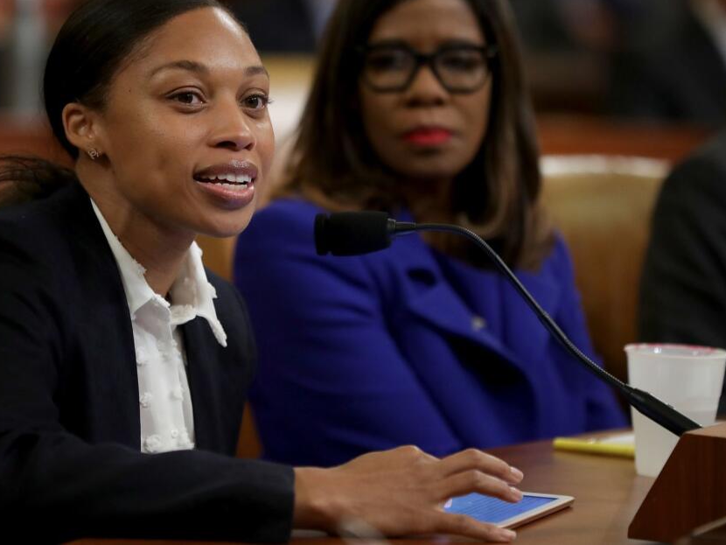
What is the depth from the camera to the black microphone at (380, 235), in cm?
502.3
